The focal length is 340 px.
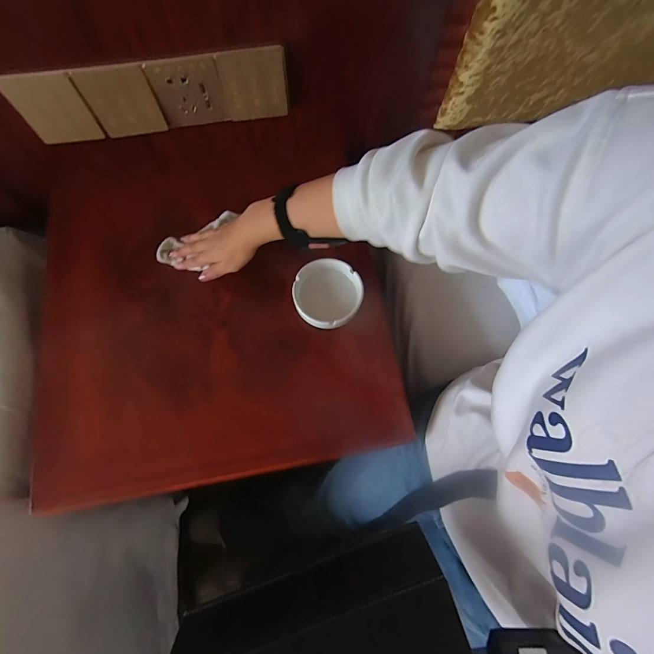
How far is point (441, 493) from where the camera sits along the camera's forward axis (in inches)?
17.46

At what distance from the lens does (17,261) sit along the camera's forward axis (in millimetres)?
586

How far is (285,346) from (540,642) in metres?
0.402

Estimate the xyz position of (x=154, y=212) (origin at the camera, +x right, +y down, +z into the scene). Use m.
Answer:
(-0.291, -0.192, 0.574)

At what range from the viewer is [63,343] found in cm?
48.8

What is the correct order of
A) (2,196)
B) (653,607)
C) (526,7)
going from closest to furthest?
(653,607) → (526,7) → (2,196)

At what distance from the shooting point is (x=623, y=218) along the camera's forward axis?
0.167m

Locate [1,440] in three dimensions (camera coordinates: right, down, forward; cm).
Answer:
(-47.9, 16.7, 50.1)

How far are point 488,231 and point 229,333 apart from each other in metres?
0.370

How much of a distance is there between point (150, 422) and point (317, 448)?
23.1 cm

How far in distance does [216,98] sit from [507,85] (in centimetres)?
42.4

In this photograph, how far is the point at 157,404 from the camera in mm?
475

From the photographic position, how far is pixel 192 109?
47.7 cm

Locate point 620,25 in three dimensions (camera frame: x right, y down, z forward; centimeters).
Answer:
(39.3, -40.3, 45.6)

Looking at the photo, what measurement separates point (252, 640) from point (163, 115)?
606mm

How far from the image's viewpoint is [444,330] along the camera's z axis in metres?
0.593

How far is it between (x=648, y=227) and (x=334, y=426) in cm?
37.6

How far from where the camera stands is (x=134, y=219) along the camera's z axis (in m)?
0.567

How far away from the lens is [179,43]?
0.423 metres

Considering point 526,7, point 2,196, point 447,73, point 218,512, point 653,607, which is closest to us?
point 653,607

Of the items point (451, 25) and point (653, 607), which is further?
point (451, 25)

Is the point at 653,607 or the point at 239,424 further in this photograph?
the point at 239,424

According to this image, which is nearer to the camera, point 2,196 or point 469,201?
point 469,201
